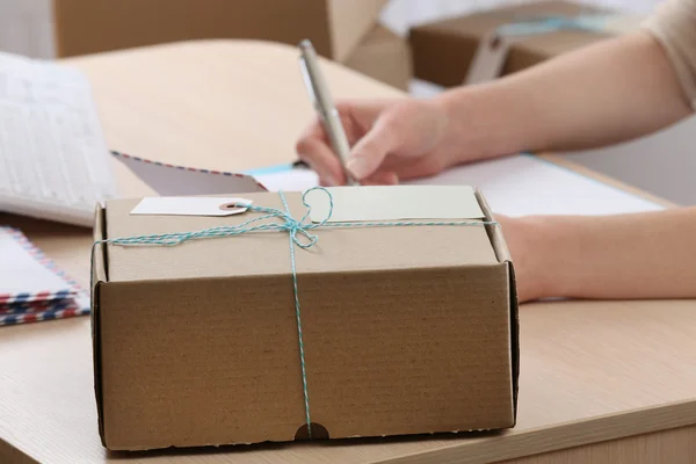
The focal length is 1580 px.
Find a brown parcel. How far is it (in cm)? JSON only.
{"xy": [354, 332], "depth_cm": 87.0}
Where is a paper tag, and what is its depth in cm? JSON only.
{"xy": [397, 202], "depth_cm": 93.8}
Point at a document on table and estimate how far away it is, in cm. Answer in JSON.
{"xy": [509, 189], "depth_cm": 127.8}
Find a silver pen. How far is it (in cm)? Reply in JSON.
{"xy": [324, 104], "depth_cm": 129.0}
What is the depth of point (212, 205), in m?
0.935
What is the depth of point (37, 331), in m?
1.031
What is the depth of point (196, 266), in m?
0.869
